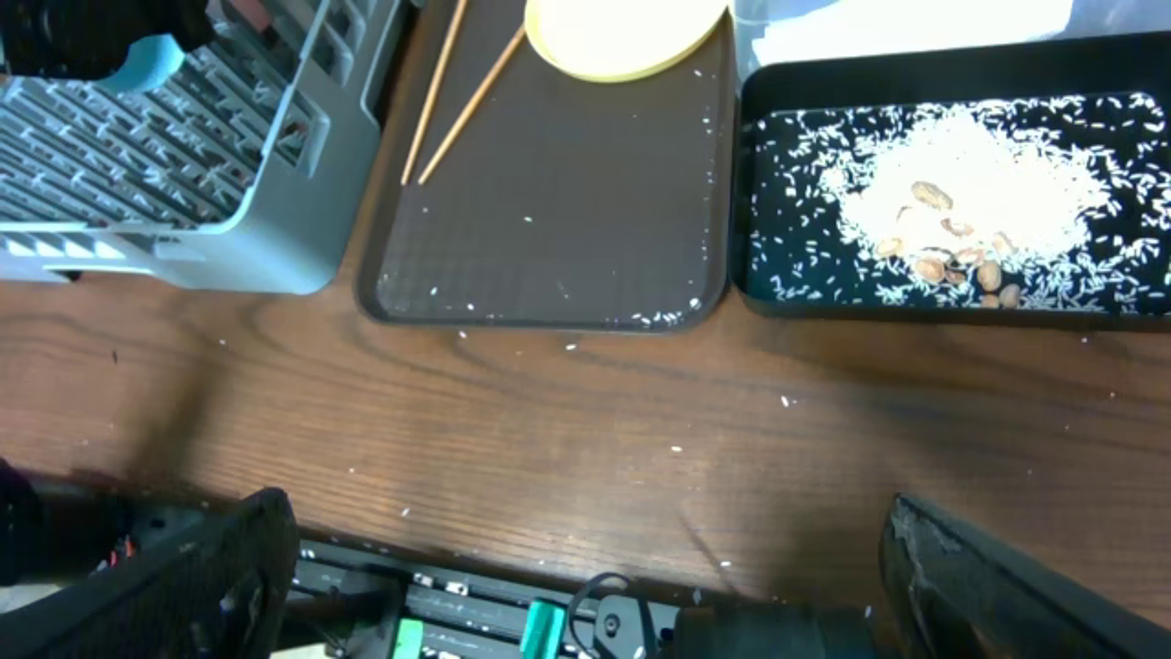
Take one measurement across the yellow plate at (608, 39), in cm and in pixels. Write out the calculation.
True size ≈ 15.3 cm
Opposite edges: (529, 41), (703, 41)
Size in the image = 703 − 529 = 174 px
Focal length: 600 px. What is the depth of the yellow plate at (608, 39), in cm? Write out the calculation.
Distance = focal length × true size ÷ size in the image = 600 × 15.3 ÷ 174 = 52.8 cm
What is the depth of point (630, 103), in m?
0.488
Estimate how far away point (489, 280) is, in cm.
46.4
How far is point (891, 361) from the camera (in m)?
0.360
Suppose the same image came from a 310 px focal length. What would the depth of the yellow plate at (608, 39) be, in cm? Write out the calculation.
Distance = focal length × true size ÷ size in the image = 310 × 15.3 ÷ 174 = 27.3 cm
